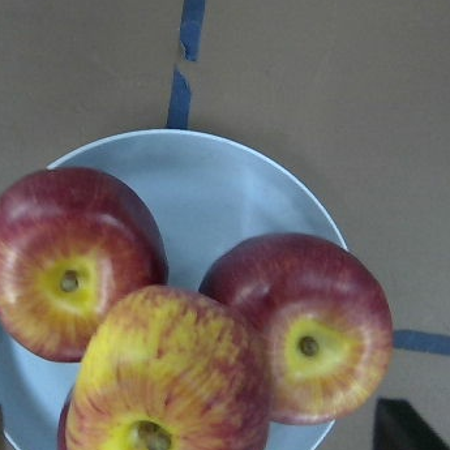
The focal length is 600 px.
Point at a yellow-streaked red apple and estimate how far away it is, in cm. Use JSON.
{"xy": [162, 431], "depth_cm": 17.4}
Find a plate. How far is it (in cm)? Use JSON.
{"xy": [214, 193], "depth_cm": 28.2}
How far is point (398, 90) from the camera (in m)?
0.282
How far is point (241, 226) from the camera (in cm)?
28.6
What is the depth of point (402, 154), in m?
0.286
